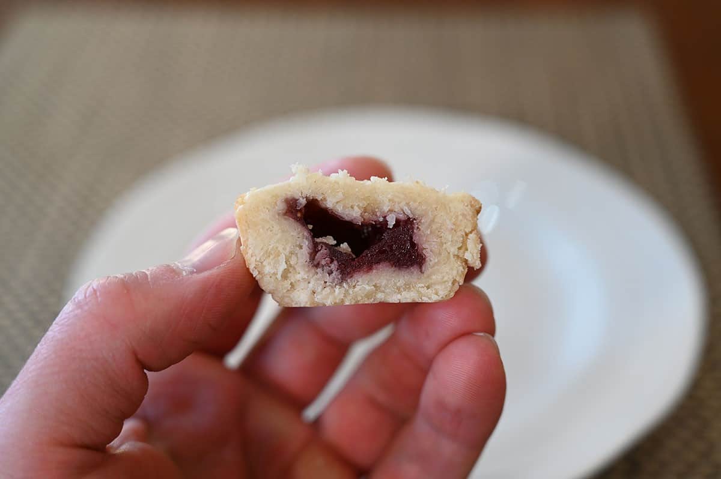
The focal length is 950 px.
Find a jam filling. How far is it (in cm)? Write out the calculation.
Pixel: (354, 240)
Edge pixels: (285, 212), (424, 257)
Size in pixels = sqrt((424 - 285)**2 + (257 - 212)**2) = 146 px
Actual size ~ 2.5 cm
Depth = focal length * actual size / size in pixels = 950 * 2.5 / 146 = 16.3 cm
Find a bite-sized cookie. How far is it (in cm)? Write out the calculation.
Pixel: (356, 240)
Edge pixels: (241, 235), (479, 244)
Size in pixels = sqrt((479 - 241)**2 + (244 - 235)**2) = 238 px
Actual size ~ 4.1 cm
Depth = focal length * actual size / size in pixels = 950 * 4.1 / 238 = 16.4 cm
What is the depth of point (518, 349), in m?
0.238
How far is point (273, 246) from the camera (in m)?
0.164
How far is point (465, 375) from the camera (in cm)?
16.9
